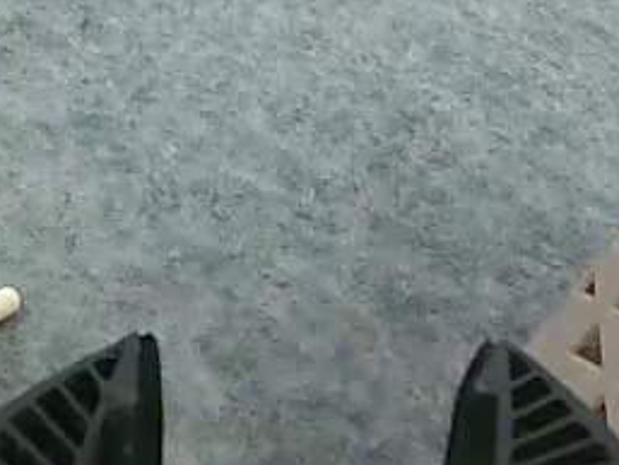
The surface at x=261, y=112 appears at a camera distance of 0.245 meters.
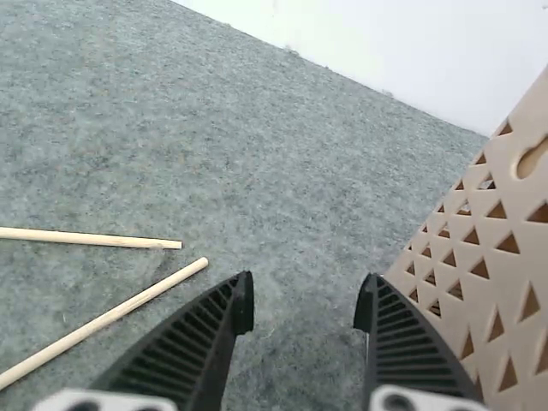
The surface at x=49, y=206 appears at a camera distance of 0.208 meters.
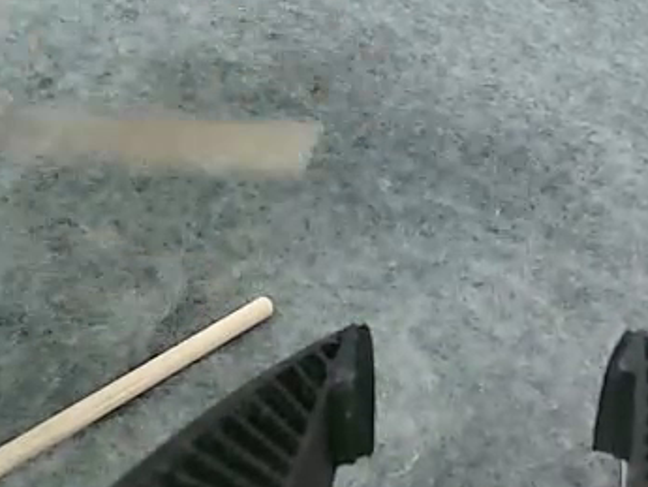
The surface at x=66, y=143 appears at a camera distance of 0.228 meters.
